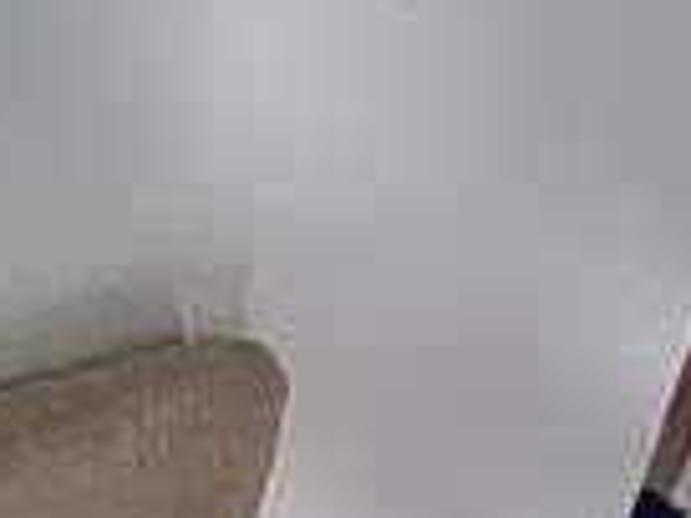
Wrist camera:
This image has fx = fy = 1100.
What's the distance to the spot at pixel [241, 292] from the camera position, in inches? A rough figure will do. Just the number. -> 13
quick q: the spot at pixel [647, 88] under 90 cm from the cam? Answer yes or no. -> Yes
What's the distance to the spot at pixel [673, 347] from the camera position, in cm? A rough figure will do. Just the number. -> 67
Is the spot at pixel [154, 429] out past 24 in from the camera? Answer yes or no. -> No
